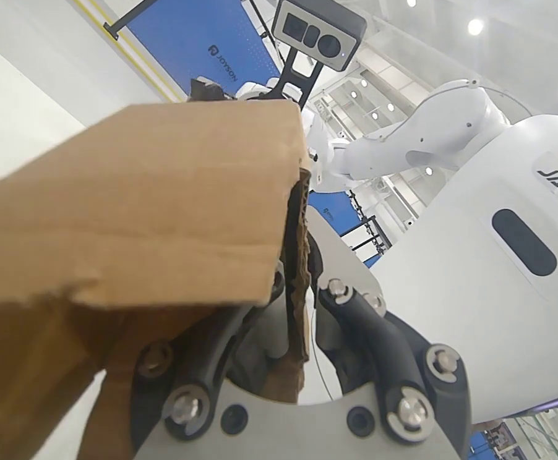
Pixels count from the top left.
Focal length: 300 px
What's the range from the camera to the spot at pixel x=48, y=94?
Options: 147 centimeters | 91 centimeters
147 centimeters
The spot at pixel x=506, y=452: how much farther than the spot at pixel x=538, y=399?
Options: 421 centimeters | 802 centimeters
421 centimeters
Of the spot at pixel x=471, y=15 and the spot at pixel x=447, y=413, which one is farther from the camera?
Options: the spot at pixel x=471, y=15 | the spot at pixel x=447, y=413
the spot at pixel x=471, y=15
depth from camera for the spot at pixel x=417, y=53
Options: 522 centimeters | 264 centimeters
522 centimeters
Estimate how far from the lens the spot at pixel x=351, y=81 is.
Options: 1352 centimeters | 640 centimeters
640 centimeters
